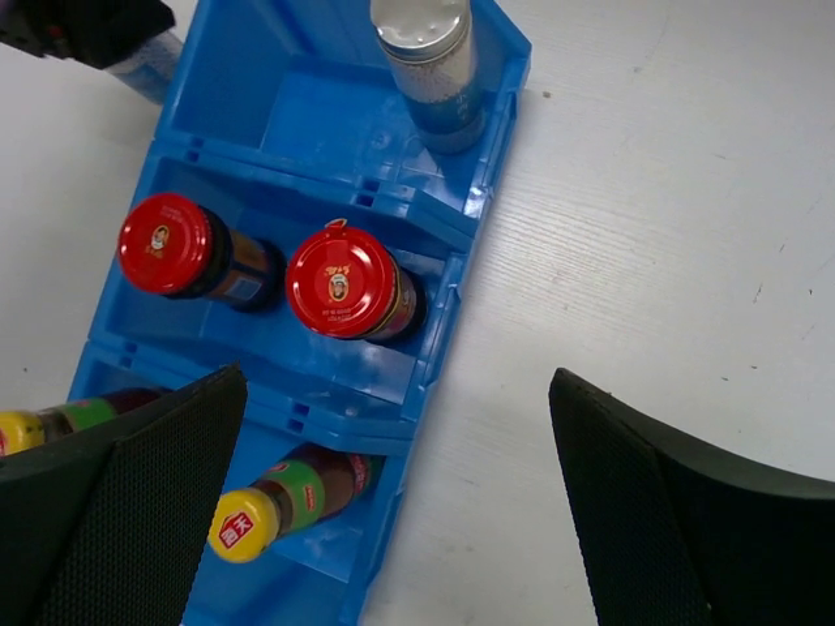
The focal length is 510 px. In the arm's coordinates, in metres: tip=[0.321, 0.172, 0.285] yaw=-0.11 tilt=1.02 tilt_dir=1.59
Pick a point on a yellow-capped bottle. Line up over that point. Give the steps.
Yellow-capped bottle: pixel (317, 481)
Spot straight below the gripper: (479, 382)
Offset right in the image ≈ -0.082 m
Offset up in the image ≈ -0.059 m
Image right, in the arm's axes = (cos(yaw), sin(yaw)) = (cos(-0.11), sin(-0.11)) = (0.994, -0.110)
Image up, in the arm's axes = (-sin(yaw), cos(yaw)) = (0.110, 0.994)
Move = offset right × image right + offset up × image up = -0.082 × (0.994, -0.110) + (-0.059) × (0.110, 0.994) = (-0.088, -0.050) m
Goal = tip + move = (0.321, 0.172) + (-0.088, -0.050) = (0.233, 0.122) m
Distance to move = √((-0.088)² + (-0.050)²) = 0.101 m
Lined up before moving (within 0.02 m)? 0.101 ≥ 0.02, so no
